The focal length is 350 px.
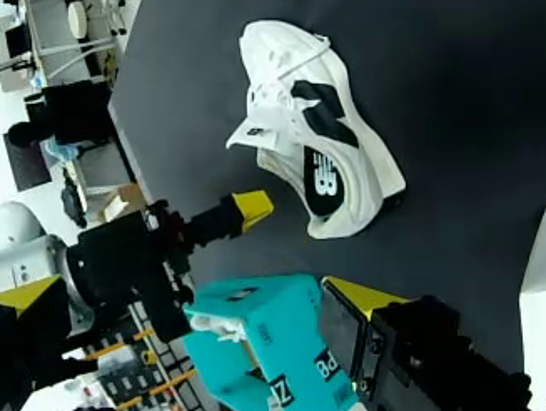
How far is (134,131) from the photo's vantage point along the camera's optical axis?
1.004m

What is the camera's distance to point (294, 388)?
52.7 cm

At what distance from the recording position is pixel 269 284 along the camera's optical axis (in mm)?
642

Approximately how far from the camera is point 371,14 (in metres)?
0.334

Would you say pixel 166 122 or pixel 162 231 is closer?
pixel 162 231

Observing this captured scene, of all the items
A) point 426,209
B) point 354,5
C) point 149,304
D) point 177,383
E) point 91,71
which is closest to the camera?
point 149,304

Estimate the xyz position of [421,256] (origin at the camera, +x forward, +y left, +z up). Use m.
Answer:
(0.415, -0.189, -0.068)

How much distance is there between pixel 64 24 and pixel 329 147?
166.06 inches

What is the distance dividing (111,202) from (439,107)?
2959 millimetres

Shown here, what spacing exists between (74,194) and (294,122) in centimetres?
284.9

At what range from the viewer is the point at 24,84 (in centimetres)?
270.7

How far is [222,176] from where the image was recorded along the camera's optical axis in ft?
2.289

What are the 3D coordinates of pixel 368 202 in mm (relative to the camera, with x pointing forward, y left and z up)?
(376, -104, 0)

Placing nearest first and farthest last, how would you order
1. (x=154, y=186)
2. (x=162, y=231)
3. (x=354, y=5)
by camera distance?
(x=162, y=231) → (x=354, y=5) → (x=154, y=186)

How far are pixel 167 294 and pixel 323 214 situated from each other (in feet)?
0.633

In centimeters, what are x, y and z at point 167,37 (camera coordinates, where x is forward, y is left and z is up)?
(65.4, 21.2, 35.1)

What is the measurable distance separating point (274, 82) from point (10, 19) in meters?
4.101

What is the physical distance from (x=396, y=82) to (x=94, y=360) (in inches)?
88.76

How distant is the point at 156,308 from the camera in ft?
0.853

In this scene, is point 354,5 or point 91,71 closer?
point 354,5

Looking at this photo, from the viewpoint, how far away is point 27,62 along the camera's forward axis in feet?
8.588

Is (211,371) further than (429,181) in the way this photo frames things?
Yes

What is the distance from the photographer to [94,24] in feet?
9.473
